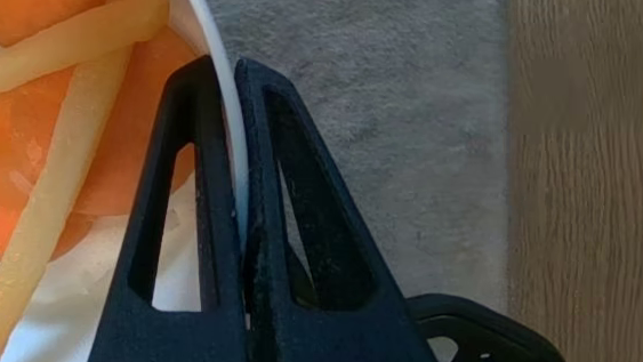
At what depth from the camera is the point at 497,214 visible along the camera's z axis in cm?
84.6

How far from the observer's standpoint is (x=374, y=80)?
783 mm

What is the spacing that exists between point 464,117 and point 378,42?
0.120 metres

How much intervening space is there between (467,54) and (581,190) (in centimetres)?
19.3

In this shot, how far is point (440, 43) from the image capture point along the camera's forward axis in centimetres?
77.0

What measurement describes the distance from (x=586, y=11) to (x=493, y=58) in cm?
9.5

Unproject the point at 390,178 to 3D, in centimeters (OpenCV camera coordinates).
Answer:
(7.0, -0.4, 82.8)

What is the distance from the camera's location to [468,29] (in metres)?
0.766

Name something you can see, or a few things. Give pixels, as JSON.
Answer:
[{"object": "scraps", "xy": [29, 70]}]

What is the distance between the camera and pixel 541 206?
84.4 centimetres

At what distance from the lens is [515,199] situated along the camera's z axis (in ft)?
2.764

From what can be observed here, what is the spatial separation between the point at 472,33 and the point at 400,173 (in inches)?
6.49

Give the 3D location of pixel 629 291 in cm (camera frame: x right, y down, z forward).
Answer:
(32.5, 11.6, 88.7)

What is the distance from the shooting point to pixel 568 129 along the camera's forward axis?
81.1cm

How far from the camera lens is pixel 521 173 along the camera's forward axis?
0.829 meters
